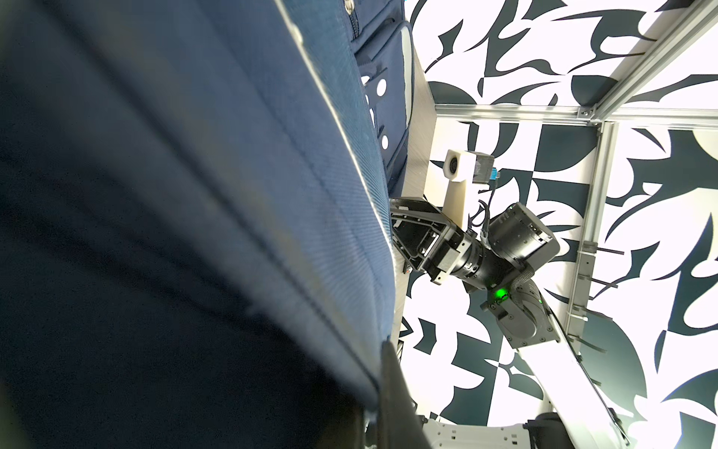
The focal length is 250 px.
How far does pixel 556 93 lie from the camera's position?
0.650m

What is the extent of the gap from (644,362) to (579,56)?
27.68 inches

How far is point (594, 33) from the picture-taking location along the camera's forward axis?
0.454 m

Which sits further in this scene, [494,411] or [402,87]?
[494,411]

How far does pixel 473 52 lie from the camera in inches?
22.14

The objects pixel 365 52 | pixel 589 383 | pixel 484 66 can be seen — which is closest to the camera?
pixel 365 52

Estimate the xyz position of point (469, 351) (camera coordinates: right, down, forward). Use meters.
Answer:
(0.319, 0.393, 0.780)

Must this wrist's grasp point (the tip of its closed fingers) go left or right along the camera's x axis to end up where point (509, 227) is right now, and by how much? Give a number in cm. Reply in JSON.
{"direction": "right", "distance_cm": 17.0}

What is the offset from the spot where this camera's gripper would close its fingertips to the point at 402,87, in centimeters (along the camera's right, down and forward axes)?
(6.1, -24.8, 32.2)

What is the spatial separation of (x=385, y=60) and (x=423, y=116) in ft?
1.356

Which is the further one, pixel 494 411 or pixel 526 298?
pixel 494 411

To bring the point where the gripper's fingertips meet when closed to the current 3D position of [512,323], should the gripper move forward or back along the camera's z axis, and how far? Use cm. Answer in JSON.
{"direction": "forward", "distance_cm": 22.2}

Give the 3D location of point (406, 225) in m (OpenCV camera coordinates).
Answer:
(0.044, 0.010, 0.280)

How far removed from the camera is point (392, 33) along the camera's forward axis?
311mm

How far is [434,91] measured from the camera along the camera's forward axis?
748mm

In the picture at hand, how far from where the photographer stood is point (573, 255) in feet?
2.280

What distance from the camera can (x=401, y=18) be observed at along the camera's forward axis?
334 millimetres

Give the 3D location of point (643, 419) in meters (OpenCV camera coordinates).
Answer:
(0.679, 0.470, 0.617)

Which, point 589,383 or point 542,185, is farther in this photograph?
point 542,185

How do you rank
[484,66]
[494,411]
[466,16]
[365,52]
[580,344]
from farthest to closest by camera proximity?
[494,411], [580,344], [484,66], [466,16], [365,52]

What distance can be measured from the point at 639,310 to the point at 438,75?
0.757 m

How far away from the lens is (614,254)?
2.150 ft

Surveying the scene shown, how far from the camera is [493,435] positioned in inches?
16.74

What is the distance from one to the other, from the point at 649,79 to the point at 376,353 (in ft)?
2.412

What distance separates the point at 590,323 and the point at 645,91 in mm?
540

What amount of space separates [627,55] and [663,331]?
61.2 centimetres

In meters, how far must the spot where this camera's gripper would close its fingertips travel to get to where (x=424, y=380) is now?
0.887
